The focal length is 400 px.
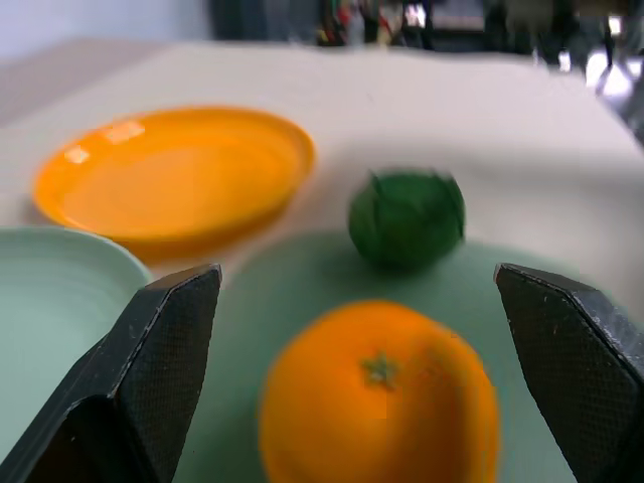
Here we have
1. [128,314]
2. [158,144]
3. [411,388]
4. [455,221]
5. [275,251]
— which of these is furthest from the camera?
[158,144]

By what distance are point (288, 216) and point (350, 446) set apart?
0.18 metres

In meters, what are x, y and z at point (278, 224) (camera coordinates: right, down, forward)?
(-0.028, -0.012, 0.258)

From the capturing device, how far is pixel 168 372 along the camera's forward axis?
0.07 m

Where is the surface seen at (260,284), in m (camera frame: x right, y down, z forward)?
(-0.033, 0.021, 0.213)

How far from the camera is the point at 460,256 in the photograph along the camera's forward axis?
0.741 ft

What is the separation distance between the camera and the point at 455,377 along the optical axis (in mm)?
108

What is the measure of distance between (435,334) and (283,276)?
11.2 centimetres

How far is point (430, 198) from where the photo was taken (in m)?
0.19

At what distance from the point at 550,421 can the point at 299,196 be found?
0.747ft

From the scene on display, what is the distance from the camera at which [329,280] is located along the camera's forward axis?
214 mm

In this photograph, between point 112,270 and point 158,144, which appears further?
point 158,144

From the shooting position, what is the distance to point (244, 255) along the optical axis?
0.23 meters

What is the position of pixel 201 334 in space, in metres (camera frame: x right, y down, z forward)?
(-0.026, 0.019, 0.085)

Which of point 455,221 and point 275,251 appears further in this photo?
point 275,251

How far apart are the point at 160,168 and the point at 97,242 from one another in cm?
12.5

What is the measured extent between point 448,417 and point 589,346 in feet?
0.15

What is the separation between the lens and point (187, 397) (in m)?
0.08

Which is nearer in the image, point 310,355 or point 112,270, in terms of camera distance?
point 310,355

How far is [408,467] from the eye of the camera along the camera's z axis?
0.304 feet

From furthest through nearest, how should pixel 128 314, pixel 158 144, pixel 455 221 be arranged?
pixel 158 144 → pixel 455 221 → pixel 128 314

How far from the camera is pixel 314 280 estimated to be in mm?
214

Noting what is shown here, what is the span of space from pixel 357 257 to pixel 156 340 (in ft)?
0.55
